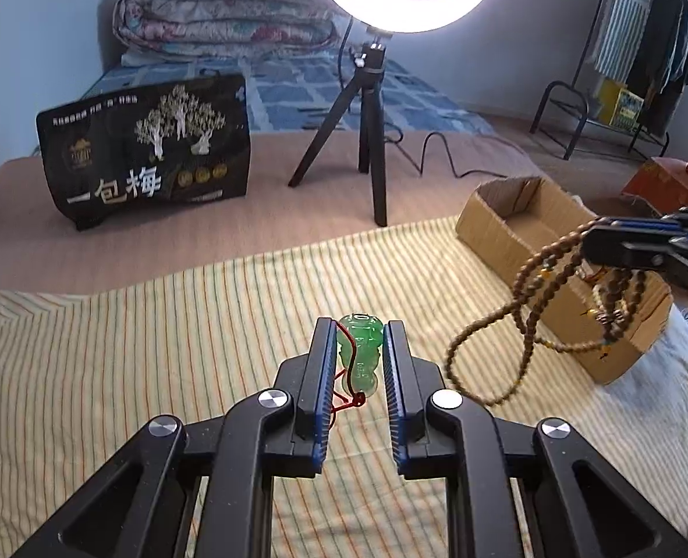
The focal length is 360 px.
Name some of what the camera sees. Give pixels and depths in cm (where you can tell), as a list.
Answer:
- black bag (146,152): 30.7 cm
- cardboard box (518,228)
- necklace (524,315)
- green pendant (362,358): 12.0 cm
- red cord (359,400)
- ring light tripod (367,146)

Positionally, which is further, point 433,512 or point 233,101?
point 233,101

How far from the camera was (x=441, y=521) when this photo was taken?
196mm

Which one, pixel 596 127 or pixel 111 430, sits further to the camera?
pixel 596 127

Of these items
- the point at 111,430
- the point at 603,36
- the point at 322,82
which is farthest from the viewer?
the point at 603,36

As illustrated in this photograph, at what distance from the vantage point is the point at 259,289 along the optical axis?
314 mm

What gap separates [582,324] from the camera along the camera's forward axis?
28.0cm

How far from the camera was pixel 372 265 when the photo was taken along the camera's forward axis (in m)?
0.36

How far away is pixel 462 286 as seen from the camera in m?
0.35

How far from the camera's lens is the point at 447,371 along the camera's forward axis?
279 mm

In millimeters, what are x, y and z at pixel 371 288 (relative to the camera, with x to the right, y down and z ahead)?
(26, 8, 334)

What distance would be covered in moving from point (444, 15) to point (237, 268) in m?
0.34

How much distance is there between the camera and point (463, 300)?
33.8 centimetres

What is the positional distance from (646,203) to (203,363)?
1888 mm

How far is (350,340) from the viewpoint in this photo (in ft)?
0.40

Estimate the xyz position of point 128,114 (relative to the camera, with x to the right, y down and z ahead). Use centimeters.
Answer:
(-21.7, -15.6, 28.2)

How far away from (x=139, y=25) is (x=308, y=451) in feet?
3.67

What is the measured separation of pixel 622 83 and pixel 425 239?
2254mm
